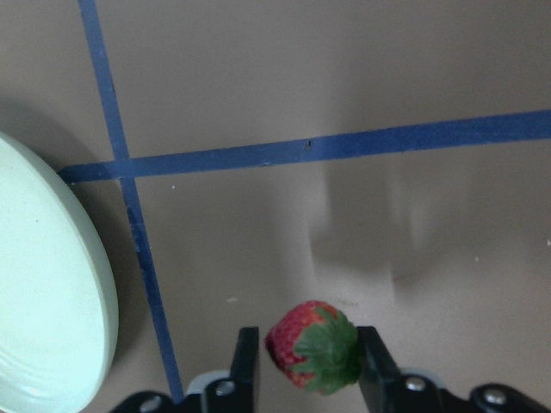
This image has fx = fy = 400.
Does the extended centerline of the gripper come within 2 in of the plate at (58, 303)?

No.

